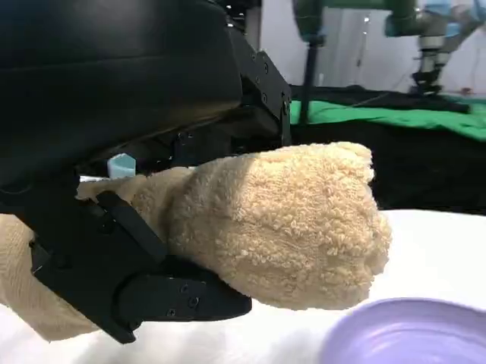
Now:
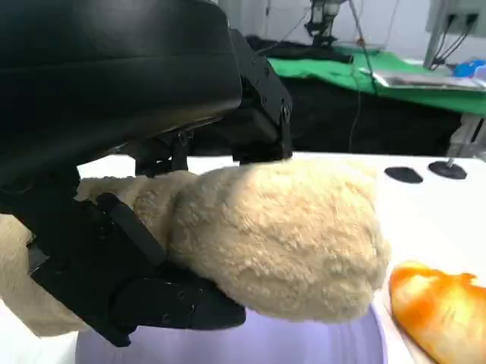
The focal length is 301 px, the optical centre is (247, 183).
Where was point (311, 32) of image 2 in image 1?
[418, 82]
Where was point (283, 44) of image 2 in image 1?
[391, 94]
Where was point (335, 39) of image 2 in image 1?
[441, 88]
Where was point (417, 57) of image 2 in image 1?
out of view
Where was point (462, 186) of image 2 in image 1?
out of view
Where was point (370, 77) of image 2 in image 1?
out of view
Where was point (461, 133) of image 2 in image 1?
out of view
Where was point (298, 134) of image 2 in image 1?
[418, 188]
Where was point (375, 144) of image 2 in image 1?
out of view
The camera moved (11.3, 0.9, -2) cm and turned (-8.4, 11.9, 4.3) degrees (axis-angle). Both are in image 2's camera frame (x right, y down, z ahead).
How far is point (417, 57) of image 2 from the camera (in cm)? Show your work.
Same point in image 1: out of view, so can't triangulate
Depth ≈ 171.2 cm
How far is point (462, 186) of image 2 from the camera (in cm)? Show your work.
Same point in image 1: out of view, so can't triangulate
Depth ≈ 43.3 cm
